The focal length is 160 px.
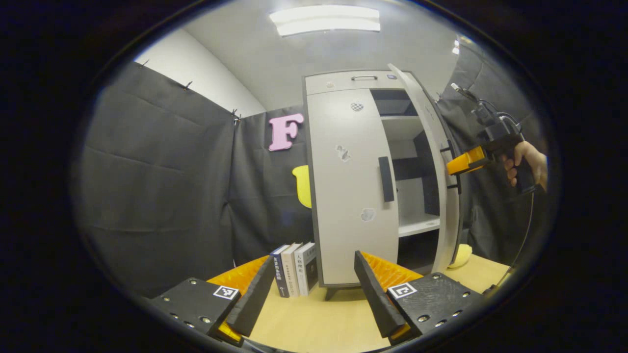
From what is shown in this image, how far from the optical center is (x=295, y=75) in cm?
213.0

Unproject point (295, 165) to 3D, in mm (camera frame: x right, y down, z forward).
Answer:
(-145, -129, 1267)

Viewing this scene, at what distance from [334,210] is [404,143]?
58.7 cm

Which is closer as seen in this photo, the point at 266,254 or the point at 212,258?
the point at 212,258

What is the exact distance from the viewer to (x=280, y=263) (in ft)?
2.01

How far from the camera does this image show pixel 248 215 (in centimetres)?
122.4

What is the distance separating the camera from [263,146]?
4.355 ft

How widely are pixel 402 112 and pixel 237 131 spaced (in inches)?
54.88

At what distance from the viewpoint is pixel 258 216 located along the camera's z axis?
4.021 ft

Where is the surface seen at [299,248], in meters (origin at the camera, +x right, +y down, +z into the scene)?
(-0.066, 0.390, 0.710)

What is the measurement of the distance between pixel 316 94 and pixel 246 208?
1112 millimetres

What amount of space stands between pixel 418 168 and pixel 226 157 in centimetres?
144.2

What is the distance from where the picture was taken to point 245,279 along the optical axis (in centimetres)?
9.2

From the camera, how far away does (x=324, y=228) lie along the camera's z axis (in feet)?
1.72

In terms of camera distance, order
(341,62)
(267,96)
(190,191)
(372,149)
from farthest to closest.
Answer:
1. (267,96)
2. (341,62)
3. (190,191)
4. (372,149)

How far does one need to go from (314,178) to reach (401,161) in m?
0.50

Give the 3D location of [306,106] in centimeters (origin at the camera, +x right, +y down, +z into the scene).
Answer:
(-2.6, -35.7, 60.7)

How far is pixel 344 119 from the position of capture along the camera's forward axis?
550 mm

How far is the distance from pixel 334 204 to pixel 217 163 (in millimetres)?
1056

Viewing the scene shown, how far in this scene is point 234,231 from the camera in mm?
1197

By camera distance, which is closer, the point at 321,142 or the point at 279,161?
the point at 321,142

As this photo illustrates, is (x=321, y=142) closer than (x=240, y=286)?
No

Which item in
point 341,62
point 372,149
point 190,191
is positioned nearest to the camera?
point 372,149
